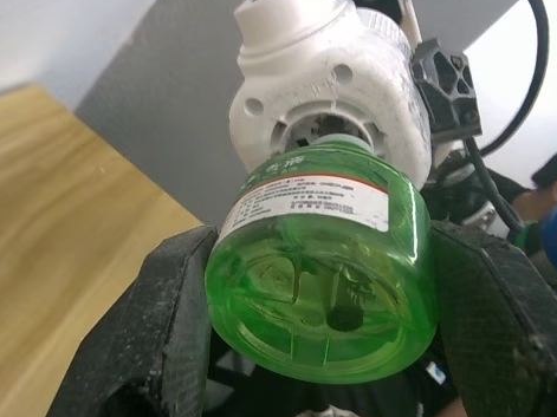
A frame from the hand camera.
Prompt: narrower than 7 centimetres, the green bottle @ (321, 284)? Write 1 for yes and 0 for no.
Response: 1

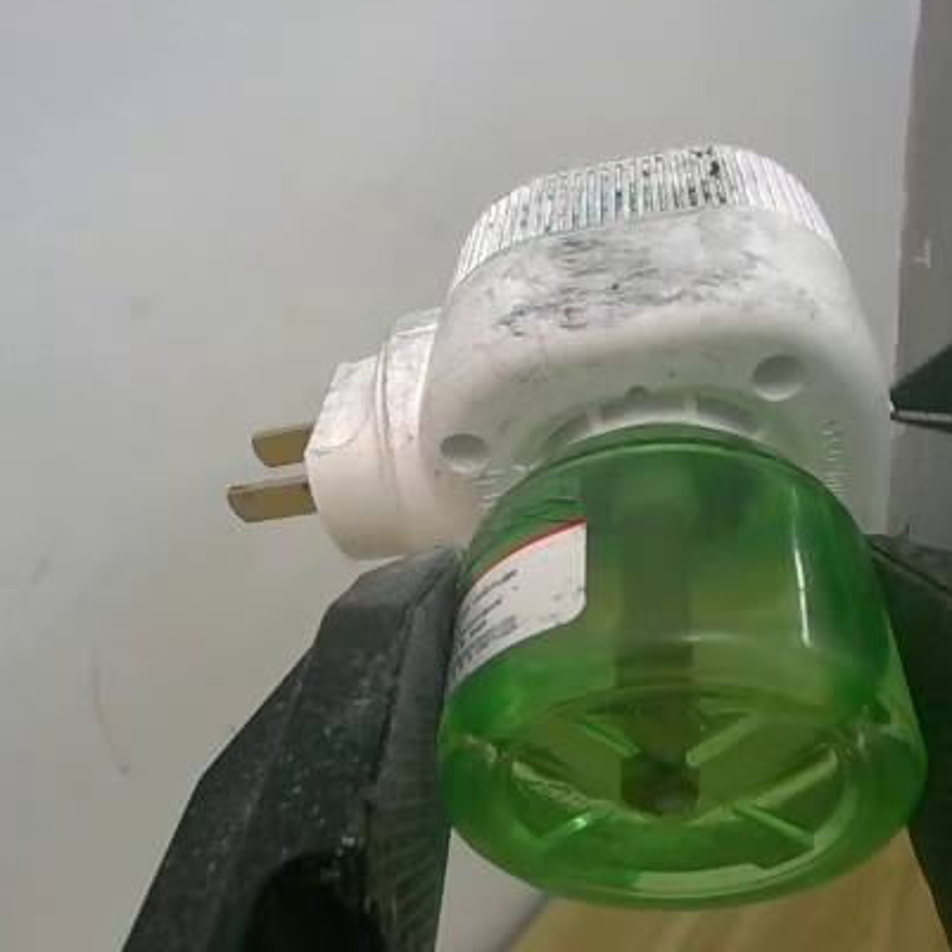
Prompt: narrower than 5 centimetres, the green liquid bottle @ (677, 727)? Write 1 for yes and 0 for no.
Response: 1

